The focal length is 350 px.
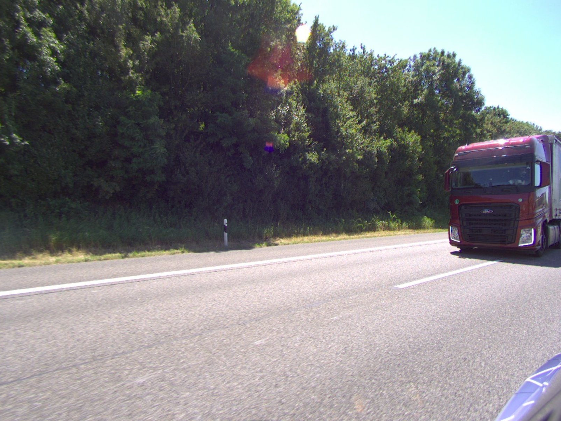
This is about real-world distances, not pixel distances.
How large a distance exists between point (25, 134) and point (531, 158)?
16730 mm

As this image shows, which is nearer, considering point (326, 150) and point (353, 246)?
point (353, 246)

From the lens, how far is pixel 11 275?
6.93 metres

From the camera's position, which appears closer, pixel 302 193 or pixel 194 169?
pixel 194 169

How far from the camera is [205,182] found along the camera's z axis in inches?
617

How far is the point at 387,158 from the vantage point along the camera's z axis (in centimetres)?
2642

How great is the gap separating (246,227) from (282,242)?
265 cm

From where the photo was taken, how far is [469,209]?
478 inches

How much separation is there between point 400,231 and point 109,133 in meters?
16.8

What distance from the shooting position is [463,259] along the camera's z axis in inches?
403

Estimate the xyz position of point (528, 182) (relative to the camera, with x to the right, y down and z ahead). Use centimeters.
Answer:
(754, -83, 1113)

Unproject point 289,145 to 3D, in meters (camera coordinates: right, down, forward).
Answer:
(0.47, -3.65, 20.31)

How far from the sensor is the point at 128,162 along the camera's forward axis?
14.1 metres

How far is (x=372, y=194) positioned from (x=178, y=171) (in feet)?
49.0

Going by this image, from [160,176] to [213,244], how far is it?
3.99 meters

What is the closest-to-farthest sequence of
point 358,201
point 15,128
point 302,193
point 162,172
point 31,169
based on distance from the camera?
point 15,128
point 31,169
point 162,172
point 302,193
point 358,201

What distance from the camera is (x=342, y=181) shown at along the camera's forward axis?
74.9ft

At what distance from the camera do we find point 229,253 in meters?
10.9

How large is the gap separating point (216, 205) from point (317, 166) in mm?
6665

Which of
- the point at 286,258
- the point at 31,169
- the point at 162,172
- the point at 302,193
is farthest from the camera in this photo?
the point at 302,193

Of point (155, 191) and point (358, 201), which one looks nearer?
point (155, 191)

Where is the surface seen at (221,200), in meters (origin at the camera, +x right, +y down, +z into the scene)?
(-2.92, -0.45, 16.98)

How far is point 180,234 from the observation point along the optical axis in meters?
13.3
